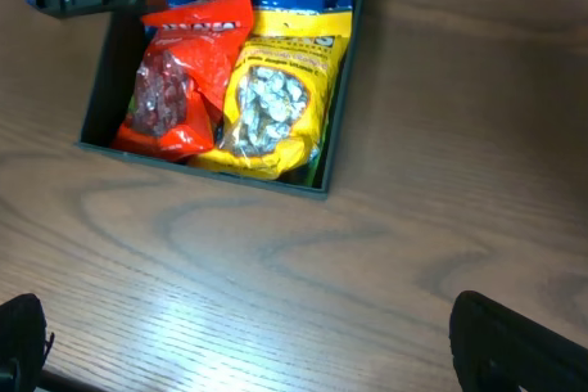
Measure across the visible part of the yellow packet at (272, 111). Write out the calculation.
Physical size ~ 14.2 cm
Edge pixels: (245, 174), (315, 14)
Apparent size = sqrt((315 - 245)**2 + (174 - 14)**2) = 175 px
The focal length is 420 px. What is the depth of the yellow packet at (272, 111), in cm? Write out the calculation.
Depth = focal length * physical size / apparent size = 420 * 14.2 / 175 = 34.1 cm
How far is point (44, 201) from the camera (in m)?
0.413
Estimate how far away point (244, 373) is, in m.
0.359
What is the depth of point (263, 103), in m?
0.327
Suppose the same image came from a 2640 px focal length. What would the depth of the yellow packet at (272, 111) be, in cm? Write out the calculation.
Depth = focal length * physical size / apparent size = 2640 * 14.2 / 175 = 214.2 cm
